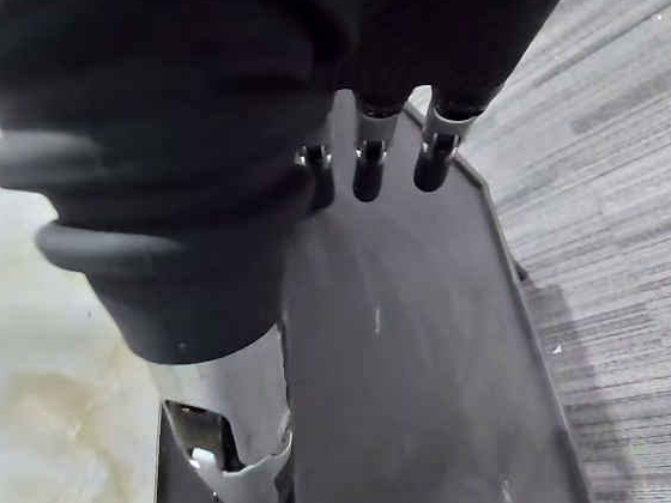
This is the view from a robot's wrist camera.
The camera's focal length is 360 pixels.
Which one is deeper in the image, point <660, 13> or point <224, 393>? point <660, 13>
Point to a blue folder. No blue folder in this image.
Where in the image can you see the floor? <622, 213>
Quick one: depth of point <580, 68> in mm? 667
